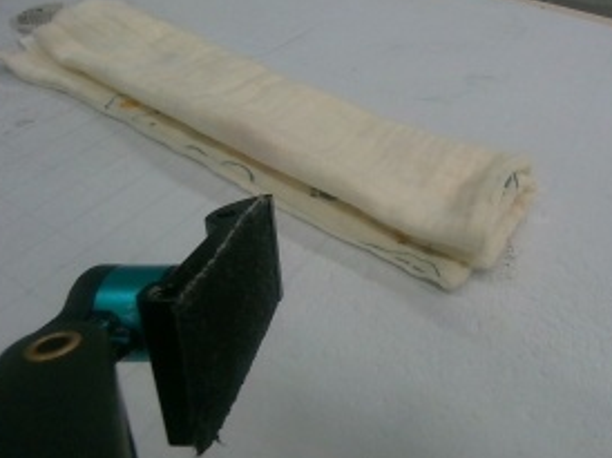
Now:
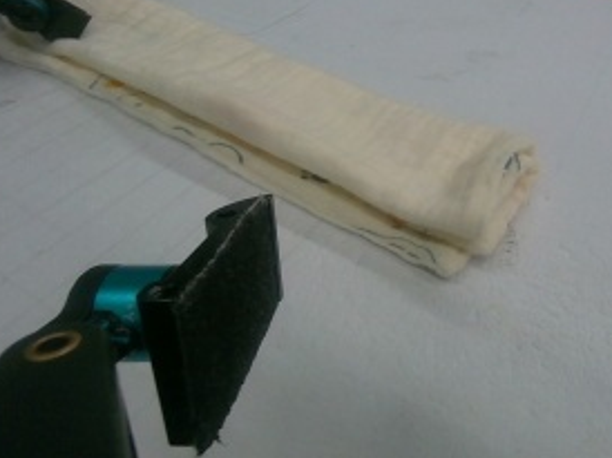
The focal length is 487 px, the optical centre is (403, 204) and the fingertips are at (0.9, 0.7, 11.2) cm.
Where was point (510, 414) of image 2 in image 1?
[511, 418]
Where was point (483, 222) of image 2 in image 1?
[484, 236]
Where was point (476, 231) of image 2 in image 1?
[478, 245]
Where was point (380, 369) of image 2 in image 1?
[388, 377]
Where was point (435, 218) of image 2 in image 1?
[439, 233]
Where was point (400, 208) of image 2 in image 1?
[406, 224]
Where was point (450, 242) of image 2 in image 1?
[452, 256]
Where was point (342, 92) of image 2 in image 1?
[349, 115]
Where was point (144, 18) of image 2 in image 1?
[158, 40]
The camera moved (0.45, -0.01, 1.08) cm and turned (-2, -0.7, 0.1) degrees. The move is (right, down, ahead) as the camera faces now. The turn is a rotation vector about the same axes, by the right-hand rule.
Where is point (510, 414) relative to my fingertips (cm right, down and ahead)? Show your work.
In image 1: (511, 418)
Lens distortion: small, but the point shifts too little to triangulate reliably
Depth by eye ≈ 14.7 cm
Right of the camera = (x − centre x) × depth ÷ focal length = (510 − 403) × 14.7 ÷ 487 = 3.2 cm
Down from the camera = (y − centre y) × depth ÷ focal length = (414 − 204) × 14.7 ÷ 487 = 6.3 cm
From the fingertips = (right, down, depth) − fingertips = (3.2, 6.3, 14.7) − (0.9, 0.7, 11.2) = (2.3, 5.6, 3.5) cm
If I closed now, would that point be between the fingertips? no
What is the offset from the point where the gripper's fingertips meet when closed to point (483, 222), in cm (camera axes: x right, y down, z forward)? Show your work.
In image 1: (484, 236)
Lens distortion: small
Without the rotation = (484, 236) rotated by (2, 0.7, -0.1) degrees = (490, 219)
Parallax in x = 490 − 483 = 7 px, too small to triangulate
Depth by eye ≈ 17.0 cm
Right of the camera = (x − centre x) × depth ÷ focal length = (483 − 403) × 17.0 ÷ 487 = 2.8 cm
Down from the camera = (y − centre y) × depth ÷ focal length = (222 − 204) × 17.0 ÷ 487 = 0.6 cm
From the fingertips = (right, down, depth) − fingertips = (2.8, 0.6, 17.0) − (0.9, 0.7, 11.2) = (1.9, -0.1, 5.8) cm
If I closed now, would that point be between the fingertips? no
